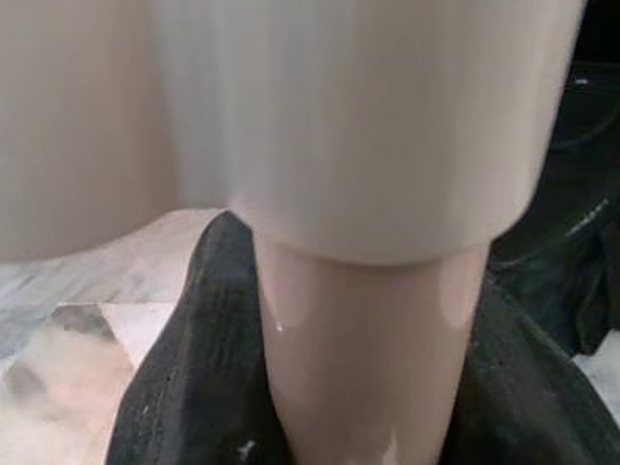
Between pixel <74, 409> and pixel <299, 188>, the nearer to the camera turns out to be pixel <299, 188>.
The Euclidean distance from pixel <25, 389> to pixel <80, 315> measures 186 millimetres.
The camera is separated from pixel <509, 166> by 64 millimetres.
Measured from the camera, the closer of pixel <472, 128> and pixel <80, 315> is pixel <472, 128>.
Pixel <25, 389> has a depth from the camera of 1106 millimetres.
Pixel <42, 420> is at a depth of 1034 millimetres.
